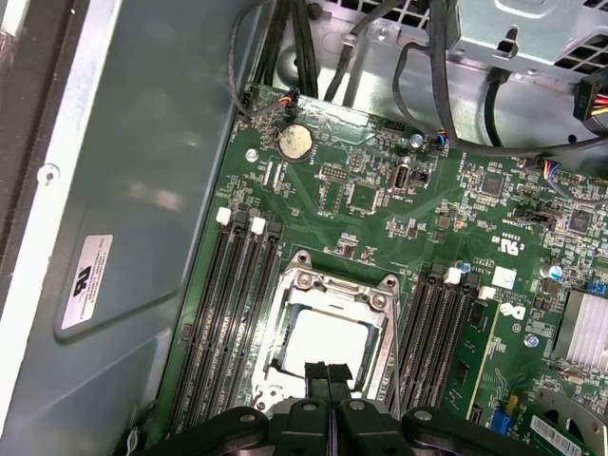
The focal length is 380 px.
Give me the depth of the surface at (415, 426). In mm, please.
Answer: 105 mm.
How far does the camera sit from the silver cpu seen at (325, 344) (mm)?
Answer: 221 mm.
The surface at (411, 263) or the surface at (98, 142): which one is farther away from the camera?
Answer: The surface at (411, 263).
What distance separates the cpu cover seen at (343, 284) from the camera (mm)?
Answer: 223 mm.
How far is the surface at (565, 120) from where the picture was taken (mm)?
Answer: 242 mm.
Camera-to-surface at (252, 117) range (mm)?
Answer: 230 mm.
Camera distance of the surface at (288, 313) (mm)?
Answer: 227 mm.
